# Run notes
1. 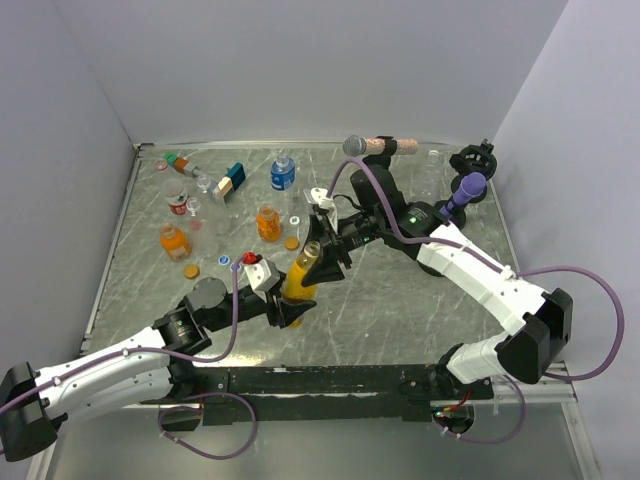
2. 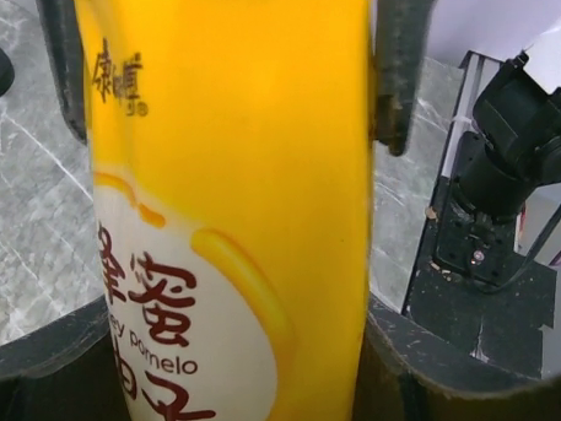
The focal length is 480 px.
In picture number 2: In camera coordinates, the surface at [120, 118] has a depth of six centimetres.
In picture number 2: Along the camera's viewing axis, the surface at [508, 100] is thirty-nine centimetres out.
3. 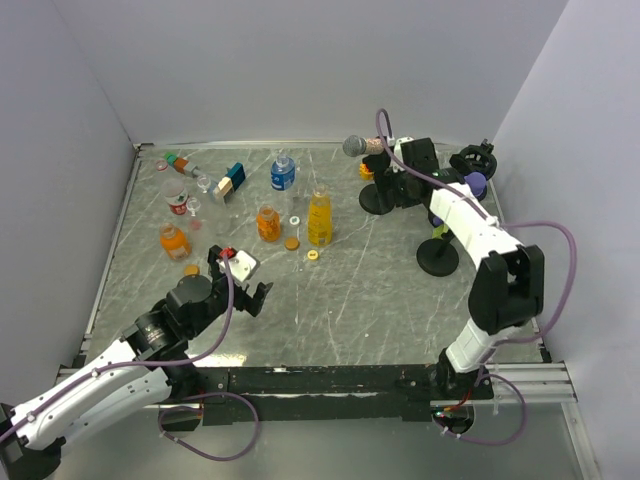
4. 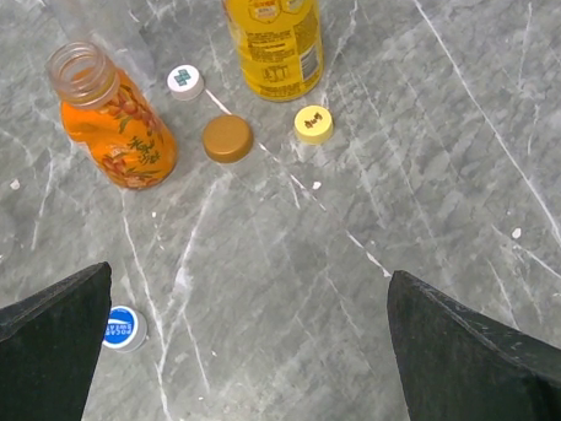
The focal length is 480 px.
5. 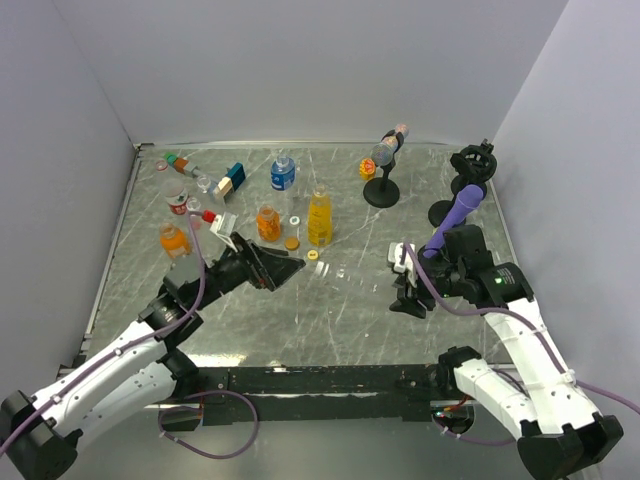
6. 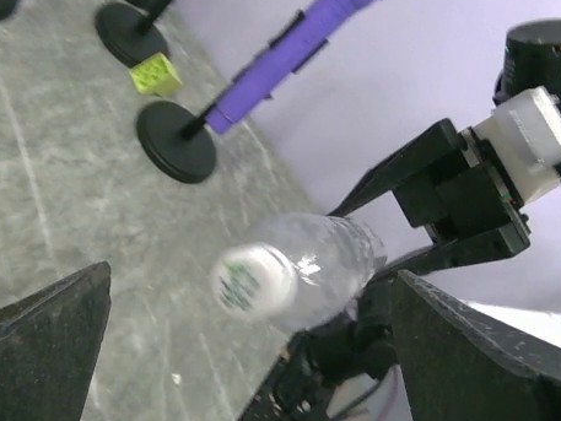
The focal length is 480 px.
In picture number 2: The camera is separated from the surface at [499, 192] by forty-four centimetres.
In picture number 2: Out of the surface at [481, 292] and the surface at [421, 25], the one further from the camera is the surface at [481, 292].
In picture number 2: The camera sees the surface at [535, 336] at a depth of forty centimetres.
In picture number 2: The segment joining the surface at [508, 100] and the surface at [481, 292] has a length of sixteen centimetres.
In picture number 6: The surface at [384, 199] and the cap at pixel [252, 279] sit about sixty-two centimetres from each other.
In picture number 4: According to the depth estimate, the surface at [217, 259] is thirty-five centimetres from the camera.
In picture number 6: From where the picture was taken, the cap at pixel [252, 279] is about twenty centimetres away.
